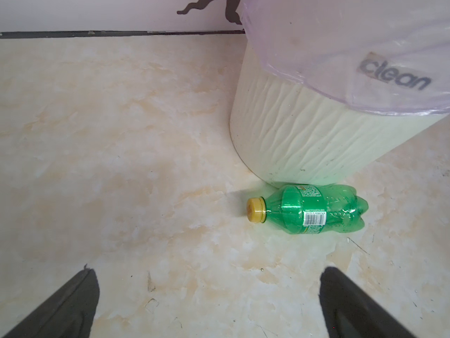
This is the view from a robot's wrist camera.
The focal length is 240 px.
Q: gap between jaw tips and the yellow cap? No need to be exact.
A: 23 cm
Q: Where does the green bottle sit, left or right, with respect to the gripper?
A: right
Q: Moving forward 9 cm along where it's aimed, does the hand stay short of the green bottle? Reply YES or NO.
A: YES
